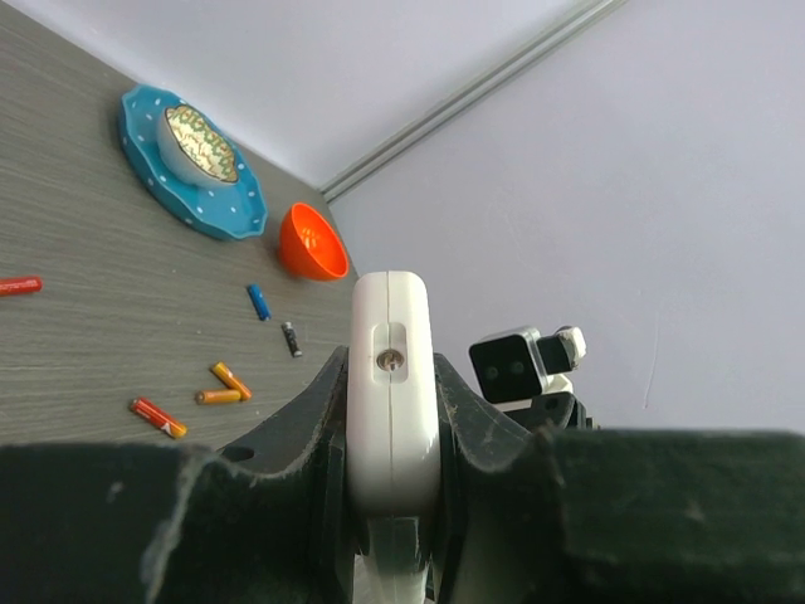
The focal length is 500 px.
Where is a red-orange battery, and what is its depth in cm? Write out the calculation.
Position in the image: (144, 408)
Edges: (133, 401), (184, 435)
Size in the image = sqrt((184 - 133)^2 + (435 - 401)^2) = 61 px
Physical size ≈ 4.4 cm
Distance = focal length * physical size / size in the image = 500 * 4.4 / 61 = 36.1 cm
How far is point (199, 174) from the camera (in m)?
0.50
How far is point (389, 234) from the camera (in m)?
0.90
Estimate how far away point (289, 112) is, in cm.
75.8
